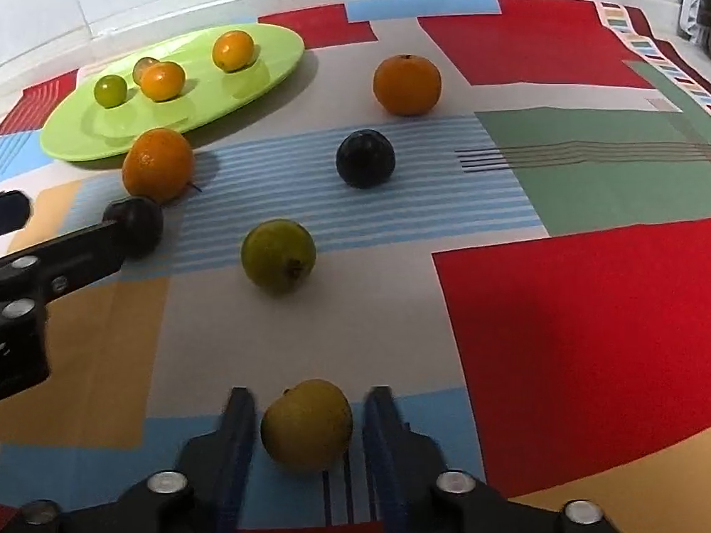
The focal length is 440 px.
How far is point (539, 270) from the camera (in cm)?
15.9
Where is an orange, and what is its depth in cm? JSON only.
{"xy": [407, 83], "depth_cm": 22.5}
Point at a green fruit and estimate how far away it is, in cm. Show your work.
Pixel: (276, 253)
Endpoints: (250, 279), (306, 230)
Span in pixels = sqrt((306 - 250)^2 + (279 - 230)^2) = 74 px
Actual span: about 2.8 cm
Depth = focal length * actual span / span in pixels = 440 * 2.8 / 74 = 16.6 cm
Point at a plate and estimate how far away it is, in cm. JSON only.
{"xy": [83, 131], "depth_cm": 28.9}
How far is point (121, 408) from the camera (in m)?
0.148
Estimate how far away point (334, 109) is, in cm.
25.9
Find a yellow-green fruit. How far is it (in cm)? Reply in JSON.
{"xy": [304, 430], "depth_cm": 11.1}
